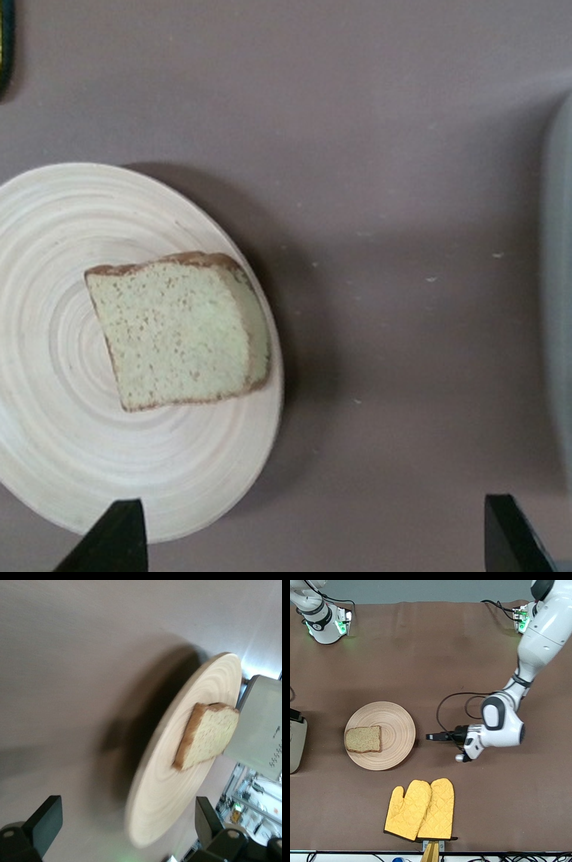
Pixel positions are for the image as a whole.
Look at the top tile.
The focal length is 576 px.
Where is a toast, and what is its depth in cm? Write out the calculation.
Location: (180, 334)
Opposite edges: (169, 254), (192, 404)
Size in the image = sqrt((192 - 169)^2 + (404 - 254)^2) = 152 px
Real size ≈ 11.8 cm
Depth = focal length * real size / size in the image = 576 * 11.8 / 152 = 44.7 cm
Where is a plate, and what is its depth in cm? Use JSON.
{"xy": [24, 383], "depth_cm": 47.9}
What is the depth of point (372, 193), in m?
0.402
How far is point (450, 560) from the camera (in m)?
0.442
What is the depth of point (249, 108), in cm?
41.2
